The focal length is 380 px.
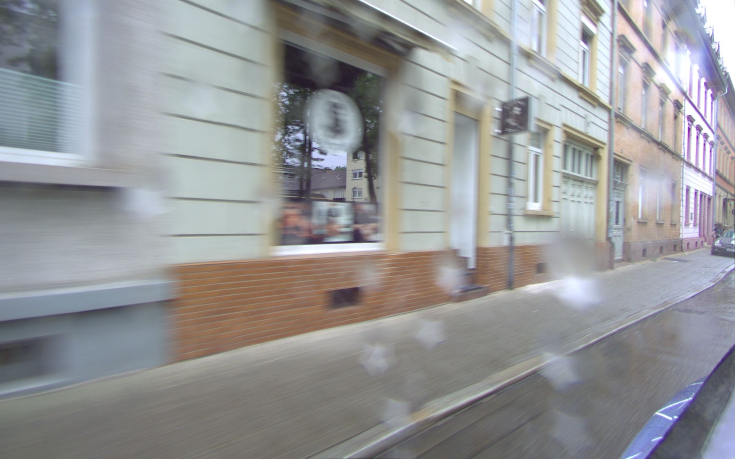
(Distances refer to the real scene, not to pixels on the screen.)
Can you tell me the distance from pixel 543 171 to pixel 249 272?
756 centimetres

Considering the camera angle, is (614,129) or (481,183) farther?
(614,129)

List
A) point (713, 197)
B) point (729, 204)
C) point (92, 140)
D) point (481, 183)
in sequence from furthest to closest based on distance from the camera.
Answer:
point (729, 204) → point (713, 197) → point (481, 183) → point (92, 140)

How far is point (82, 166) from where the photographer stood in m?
3.15

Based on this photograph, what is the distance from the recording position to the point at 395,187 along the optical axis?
541 centimetres

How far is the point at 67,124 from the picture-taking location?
10.4ft

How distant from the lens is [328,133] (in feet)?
15.8

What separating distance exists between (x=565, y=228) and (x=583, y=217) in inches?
47.6

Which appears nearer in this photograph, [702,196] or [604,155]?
[604,155]

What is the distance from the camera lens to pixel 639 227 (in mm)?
13987

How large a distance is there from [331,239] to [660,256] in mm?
16706

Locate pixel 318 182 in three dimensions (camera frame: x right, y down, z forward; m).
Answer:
(-1.21, -1.12, 10.43)

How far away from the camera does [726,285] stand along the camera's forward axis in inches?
399

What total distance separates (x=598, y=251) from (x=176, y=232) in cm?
1187

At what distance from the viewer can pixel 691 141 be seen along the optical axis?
21140 mm

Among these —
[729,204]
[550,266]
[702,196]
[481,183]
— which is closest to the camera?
[481,183]

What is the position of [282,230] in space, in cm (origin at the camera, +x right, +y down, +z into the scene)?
(-92, 6, 439)

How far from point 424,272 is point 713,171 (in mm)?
30096

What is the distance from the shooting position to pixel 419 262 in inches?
222

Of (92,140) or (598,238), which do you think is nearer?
(92,140)

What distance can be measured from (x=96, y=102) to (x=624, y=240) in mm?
15542

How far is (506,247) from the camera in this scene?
7335 mm

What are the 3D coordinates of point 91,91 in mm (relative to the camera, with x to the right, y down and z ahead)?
(-2199, -1048, 3083)
